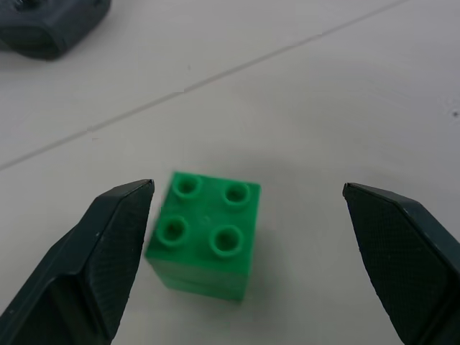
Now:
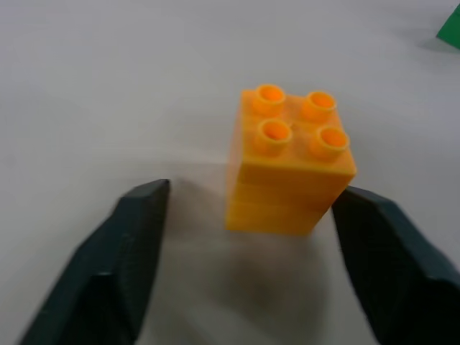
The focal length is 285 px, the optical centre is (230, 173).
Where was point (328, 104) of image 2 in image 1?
moved
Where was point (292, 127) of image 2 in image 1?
moved
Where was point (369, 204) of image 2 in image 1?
on the gripper
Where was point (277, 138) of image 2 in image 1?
moved
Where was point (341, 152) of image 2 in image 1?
moved
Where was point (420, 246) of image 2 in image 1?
on the gripper
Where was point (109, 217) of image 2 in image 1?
on the gripper
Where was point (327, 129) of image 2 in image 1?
moved
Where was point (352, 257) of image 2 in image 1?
on the gripper
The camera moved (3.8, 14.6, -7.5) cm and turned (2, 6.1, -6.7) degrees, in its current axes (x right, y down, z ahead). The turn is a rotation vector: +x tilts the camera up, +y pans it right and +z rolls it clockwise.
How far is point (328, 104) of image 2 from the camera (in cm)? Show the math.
Same point in image 1: it moved, so can't triangulate
Depth ≈ 8.9 cm
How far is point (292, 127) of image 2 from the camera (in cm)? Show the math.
Same point in image 1: it moved, so can't triangulate
Depth ≈ 8.5 cm
